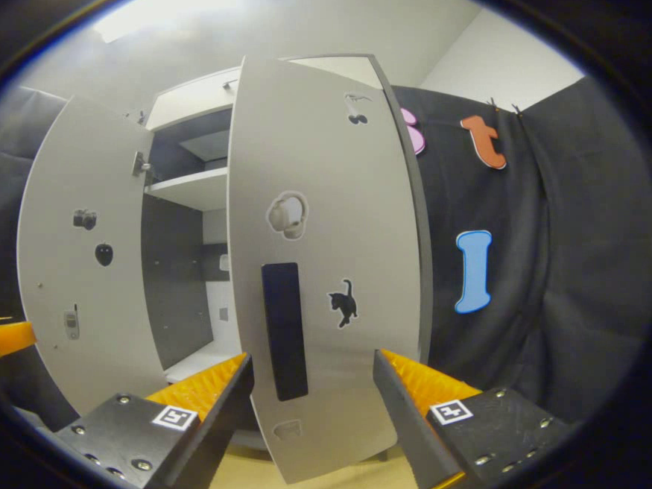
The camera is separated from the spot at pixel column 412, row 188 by three hundred forty-three millimetres.
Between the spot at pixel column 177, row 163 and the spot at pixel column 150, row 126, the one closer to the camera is the spot at pixel column 150, row 126.
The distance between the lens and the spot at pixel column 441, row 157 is seven hundred forty-seven millimetres.
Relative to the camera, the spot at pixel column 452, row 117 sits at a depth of seven hundred sixty millimetres.
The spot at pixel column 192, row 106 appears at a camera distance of three hundred seventy millimetres.
